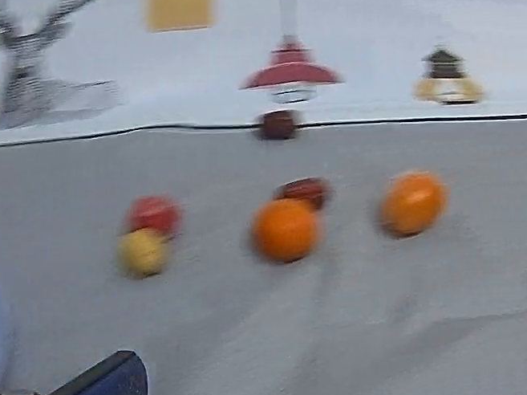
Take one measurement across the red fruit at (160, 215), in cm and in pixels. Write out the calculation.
True span ≈ 3.2 cm
Endpoints: (130, 211), (180, 219)
Apparent span = √((180 - 130)² + (219 - 211)²) = 51 px
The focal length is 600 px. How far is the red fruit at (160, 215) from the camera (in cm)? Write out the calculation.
Distance = focal length · true span / apparent span = 600 · 3.2 / 51 = 37.6 cm
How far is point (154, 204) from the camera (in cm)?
35.8
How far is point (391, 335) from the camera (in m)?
0.30
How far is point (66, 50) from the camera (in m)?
0.50
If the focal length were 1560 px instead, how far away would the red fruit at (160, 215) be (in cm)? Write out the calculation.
Distance = focal length · true span / apparent span = 1560 · 3.2 / 51 = 97.9 cm
